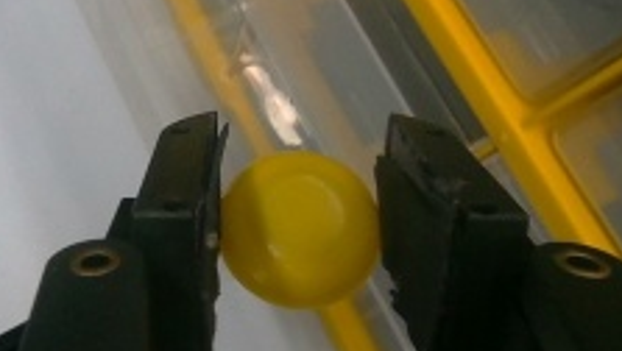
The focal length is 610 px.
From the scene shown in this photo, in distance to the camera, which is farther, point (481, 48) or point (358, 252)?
point (481, 48)

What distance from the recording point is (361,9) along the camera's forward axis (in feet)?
1.036

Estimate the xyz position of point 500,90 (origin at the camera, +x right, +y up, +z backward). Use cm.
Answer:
(5.6, 2.6, -18.8)

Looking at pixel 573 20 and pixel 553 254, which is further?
pixel 573 20

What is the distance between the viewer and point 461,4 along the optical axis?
19.0 centimetres

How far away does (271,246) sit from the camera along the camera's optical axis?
0.282ft

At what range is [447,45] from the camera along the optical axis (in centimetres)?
19.4

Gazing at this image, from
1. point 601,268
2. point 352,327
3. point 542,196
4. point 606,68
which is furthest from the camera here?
point 352,327

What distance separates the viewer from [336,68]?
226mm

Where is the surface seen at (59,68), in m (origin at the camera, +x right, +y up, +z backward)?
(-0.159, 0.068, -0.365)

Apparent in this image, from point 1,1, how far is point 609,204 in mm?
361

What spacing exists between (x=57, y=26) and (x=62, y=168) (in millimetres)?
98

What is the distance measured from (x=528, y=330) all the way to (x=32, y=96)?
13.75 inches

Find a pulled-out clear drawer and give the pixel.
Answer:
(252,9)

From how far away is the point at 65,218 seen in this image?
339 millimetres

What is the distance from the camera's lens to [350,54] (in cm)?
21.4

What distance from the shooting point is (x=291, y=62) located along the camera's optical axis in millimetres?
255

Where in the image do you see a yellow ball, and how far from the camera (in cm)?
(302, 227), 8.7 cm
